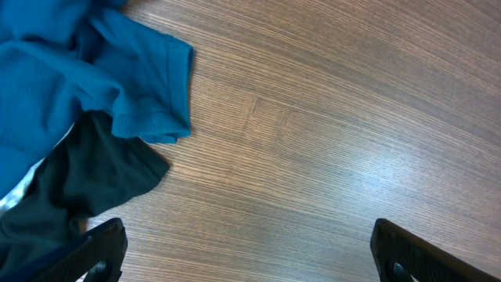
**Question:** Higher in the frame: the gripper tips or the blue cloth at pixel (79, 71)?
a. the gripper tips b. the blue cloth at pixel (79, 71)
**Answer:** b. the blue cloth at pixel (79, 71)

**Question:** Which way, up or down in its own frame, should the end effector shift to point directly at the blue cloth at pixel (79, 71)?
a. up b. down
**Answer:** a. up

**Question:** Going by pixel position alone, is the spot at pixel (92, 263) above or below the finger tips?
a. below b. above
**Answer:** a. below

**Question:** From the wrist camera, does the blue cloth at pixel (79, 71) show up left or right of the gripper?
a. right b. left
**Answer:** b. left

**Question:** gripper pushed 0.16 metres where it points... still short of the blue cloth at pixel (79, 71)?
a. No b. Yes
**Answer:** a. No

